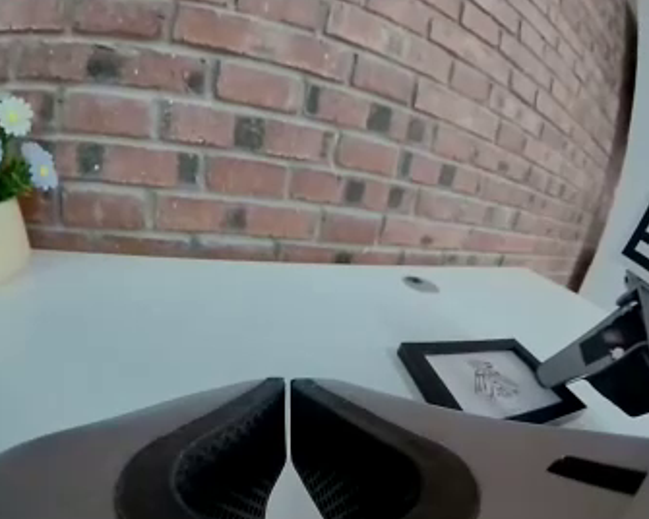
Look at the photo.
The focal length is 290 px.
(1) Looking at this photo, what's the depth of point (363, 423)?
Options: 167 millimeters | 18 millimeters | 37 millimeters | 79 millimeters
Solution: 79 millimeters
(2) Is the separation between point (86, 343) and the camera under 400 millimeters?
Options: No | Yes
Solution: Yes
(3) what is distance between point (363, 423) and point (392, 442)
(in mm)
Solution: 12 millimeters
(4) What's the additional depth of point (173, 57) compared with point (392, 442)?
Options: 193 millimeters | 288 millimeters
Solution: 193 millimeters
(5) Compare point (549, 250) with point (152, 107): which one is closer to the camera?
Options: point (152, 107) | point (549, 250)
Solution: point (152, 107)
